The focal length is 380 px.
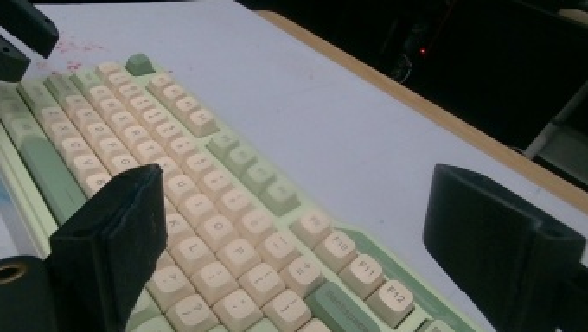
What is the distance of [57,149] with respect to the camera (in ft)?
0.73

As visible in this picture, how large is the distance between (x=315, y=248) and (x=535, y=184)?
300 mm

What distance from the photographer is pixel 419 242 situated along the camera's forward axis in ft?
0.93

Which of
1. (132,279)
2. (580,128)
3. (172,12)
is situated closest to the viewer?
(132,279)

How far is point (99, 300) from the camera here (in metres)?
0.06

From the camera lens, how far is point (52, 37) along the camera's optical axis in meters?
0.24

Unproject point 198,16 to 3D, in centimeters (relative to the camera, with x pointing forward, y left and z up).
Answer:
(52.6, 13.6, 21.1)

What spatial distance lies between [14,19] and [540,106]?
1.70 meters

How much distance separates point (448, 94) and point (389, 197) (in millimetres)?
1724

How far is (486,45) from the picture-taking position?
168.6 centimetres

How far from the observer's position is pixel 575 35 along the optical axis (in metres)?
1.02

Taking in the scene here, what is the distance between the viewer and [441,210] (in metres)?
0.10

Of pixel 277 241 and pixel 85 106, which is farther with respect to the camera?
pixel 85 106

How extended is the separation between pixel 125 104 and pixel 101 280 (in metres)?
0.24

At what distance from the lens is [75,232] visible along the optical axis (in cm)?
6.2

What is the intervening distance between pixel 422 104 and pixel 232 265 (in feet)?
1.36

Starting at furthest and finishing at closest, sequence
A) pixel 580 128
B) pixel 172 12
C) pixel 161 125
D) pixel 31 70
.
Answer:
pixel 580 128 → pixel 172 12 → pixel 31 70 → pixel 161 125

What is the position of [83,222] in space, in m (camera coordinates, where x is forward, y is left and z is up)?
(0.065, 0.038, -0.010)

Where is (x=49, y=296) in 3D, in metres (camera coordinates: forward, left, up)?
(0.054, 0.037, -0.020)

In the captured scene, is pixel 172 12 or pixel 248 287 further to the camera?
pixel 172 12

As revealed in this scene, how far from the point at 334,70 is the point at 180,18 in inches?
8.69

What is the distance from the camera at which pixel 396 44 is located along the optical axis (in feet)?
6.09

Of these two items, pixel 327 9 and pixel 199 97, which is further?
pixel 327 9
